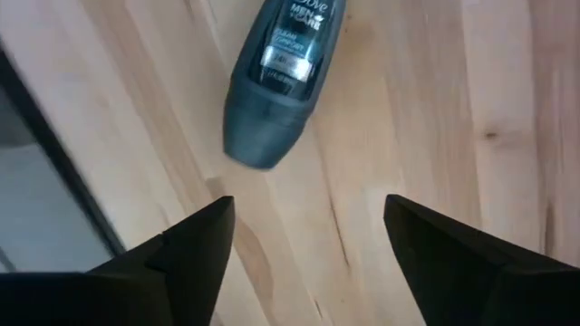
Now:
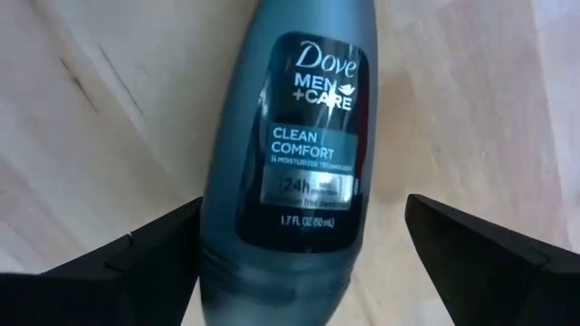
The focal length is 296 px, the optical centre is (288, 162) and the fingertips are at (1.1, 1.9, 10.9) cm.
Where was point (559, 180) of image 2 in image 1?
[471, 114]
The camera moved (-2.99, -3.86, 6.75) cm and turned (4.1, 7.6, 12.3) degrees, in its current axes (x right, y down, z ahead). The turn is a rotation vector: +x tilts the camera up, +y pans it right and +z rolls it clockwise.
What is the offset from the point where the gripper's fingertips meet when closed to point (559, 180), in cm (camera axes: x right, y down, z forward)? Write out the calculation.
Match in image 1: (471, 114)
Lens distortion: small
Without the rotation = (471, 114) rotated by (-4.1, -7.6, -12.3) degrees = (408, 107)
Shift in x = 408 − 559 = -151 px
Pixels from centre = 408 − 288 = 120 px
Depth = (focal length × move right − pixels from centre × move ahead) / shift = (296 × (-2.99) − 120 × 6.75) / (-151) = (-885.04 − 810) / (-151) = -1695.04 / (-151) = 11.2 cm
Right of the camera ≈ 10.4 cm
Down from the camera ≈ 0.7 cm
From the fingertips = (right, down, depth) − fingertips = (10.4, 0.7, 11.2) − (1.1, 1.9, 10.9) = (9.3, -1.2, 0.3) cm
Between the fingers? no
